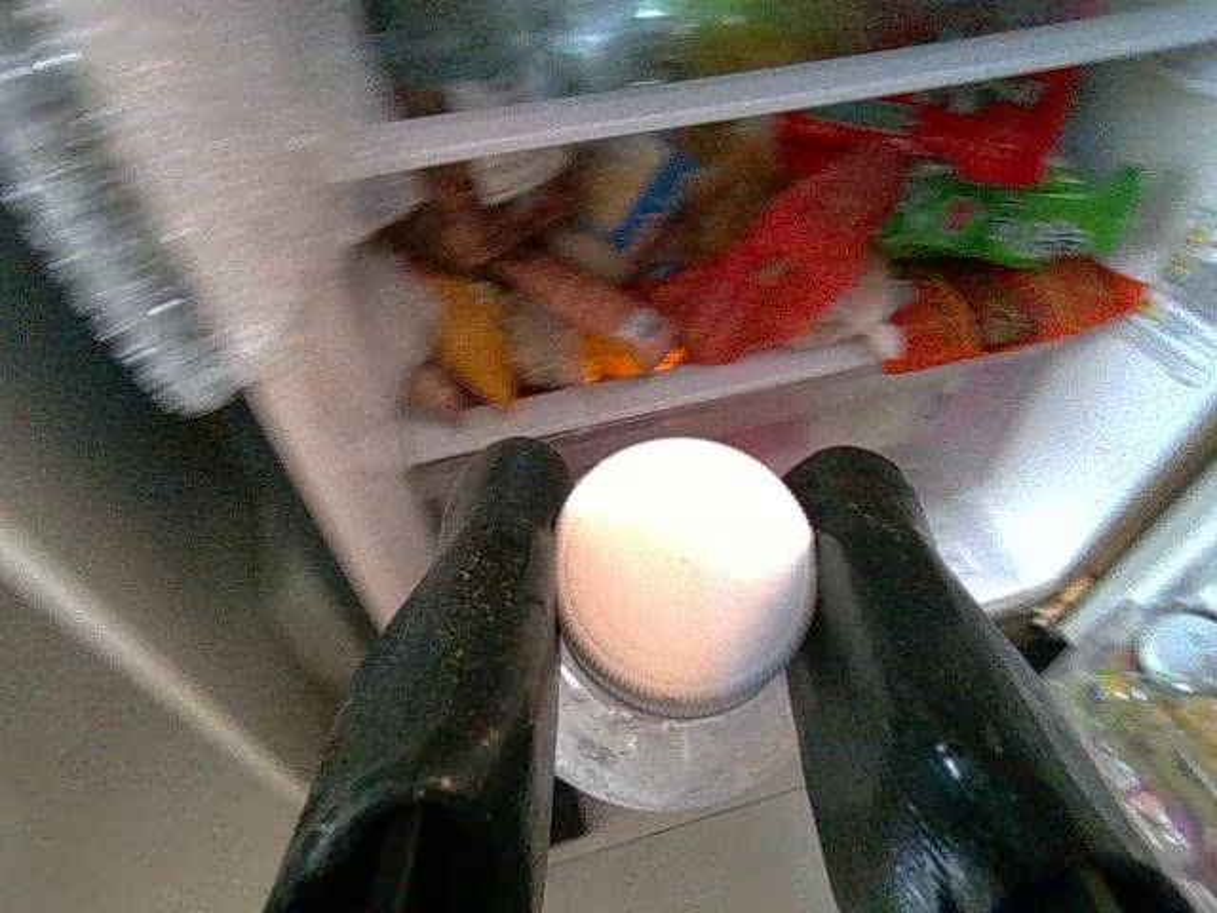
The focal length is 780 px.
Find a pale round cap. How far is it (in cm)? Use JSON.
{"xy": [687, 569], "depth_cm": 7.9}
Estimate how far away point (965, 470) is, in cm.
82.0
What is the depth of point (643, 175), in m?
0.55
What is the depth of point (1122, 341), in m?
0.64
